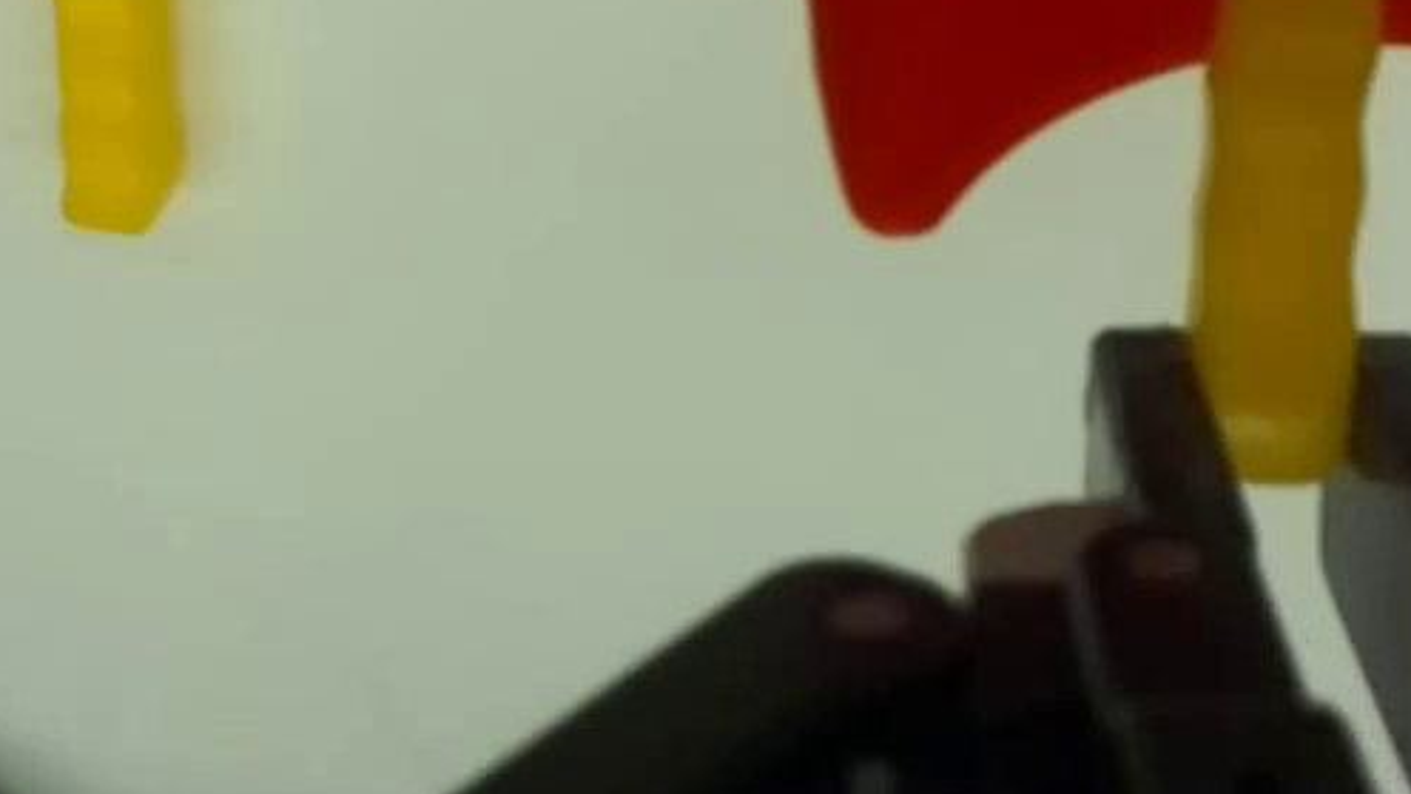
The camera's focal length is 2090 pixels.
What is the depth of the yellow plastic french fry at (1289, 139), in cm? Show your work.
True span: about 1.2 cm
Opposite edges: (1206, 129), (1362, 148)
Span in pixels = sqrt((1362 - 1206)^2 + (148 - 129)^2) = 157 px
Depth = focal length * true span / span in pixels = 2090 * 1.2 / 157 = 16.0 cm
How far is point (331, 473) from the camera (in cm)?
29.1
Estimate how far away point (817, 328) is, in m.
0.270
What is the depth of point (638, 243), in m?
0.264
